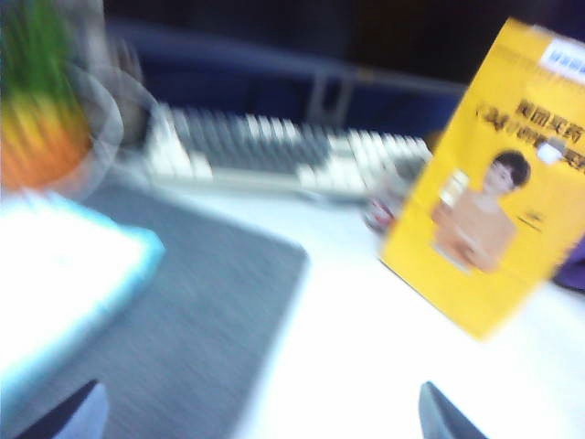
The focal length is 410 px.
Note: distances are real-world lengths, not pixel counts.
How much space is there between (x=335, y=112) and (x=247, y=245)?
0.32 m

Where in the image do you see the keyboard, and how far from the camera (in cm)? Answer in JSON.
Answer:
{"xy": [274, 160], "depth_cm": 58.2}

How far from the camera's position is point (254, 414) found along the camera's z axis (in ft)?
1.06

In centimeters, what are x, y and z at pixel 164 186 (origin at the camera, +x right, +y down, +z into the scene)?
(-17.8, -4.5, 54.4)

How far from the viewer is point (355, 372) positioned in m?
0.38

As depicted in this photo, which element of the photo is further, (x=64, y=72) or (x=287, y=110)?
(x=287, y=110)

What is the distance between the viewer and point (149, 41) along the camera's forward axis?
46.9 centimetres

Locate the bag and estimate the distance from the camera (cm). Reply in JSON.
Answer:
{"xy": [498, 197], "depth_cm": 38.7}

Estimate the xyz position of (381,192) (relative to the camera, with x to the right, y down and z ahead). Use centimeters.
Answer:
(11.5, -4.0, 58.4)

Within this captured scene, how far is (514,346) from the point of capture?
0.45m

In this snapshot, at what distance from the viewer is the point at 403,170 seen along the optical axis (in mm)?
639

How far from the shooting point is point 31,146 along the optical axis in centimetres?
41.7

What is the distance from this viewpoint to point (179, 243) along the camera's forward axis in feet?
1.40

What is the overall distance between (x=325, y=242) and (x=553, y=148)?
26.6cm

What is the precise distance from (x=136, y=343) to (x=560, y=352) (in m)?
0.44

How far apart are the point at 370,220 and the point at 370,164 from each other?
10.5 cm

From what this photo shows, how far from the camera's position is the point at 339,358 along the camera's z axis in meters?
0.39

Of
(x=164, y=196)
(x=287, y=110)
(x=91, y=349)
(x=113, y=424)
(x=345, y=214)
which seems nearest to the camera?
(x=113, y=424)

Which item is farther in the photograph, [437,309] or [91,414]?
[437,309]
